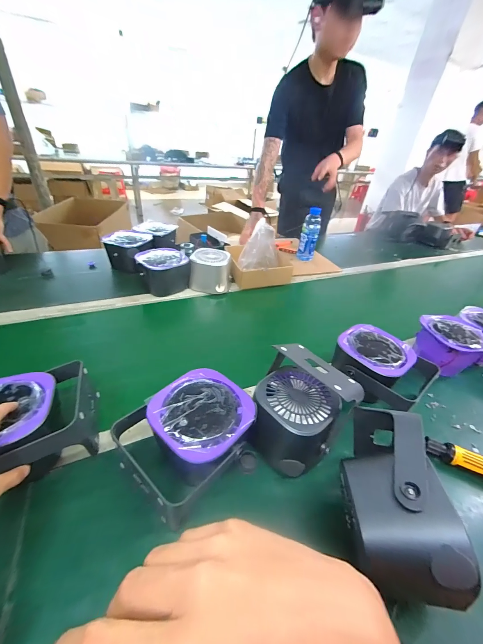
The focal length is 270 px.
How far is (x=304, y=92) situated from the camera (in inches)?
46.88

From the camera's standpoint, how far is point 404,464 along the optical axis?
316 millimetres

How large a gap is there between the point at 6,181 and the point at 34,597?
107.6 cm

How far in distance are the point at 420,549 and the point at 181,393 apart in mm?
330

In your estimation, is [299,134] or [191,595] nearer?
[191,595]

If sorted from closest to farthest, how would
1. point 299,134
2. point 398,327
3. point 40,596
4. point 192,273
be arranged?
point 40,596 < point 192,273 < point 299,134 < point 398,327

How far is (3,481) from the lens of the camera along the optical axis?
0.31m

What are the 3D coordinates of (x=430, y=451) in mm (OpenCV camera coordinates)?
(334, 228, 475)

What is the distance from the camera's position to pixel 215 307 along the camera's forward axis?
3.620ft

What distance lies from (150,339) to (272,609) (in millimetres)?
974

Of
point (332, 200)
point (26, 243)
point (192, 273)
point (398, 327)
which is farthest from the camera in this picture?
point (398, 327)

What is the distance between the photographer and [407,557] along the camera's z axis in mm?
261

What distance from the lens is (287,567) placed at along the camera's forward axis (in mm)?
138

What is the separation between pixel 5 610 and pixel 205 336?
2.937 ft

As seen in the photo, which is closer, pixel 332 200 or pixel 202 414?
pixel 202 414

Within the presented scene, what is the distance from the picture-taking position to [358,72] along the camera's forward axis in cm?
115.1

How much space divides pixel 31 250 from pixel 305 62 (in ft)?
4.49

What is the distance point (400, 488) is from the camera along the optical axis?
297 millimetres

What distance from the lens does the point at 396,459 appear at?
1.058ft

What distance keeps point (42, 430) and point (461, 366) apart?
0.84m

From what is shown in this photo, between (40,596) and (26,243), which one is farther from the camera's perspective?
(26,243)

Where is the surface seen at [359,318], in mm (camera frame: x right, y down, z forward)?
(982, -32, 2228)

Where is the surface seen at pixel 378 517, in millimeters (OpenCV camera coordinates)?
(146, 208, 285)
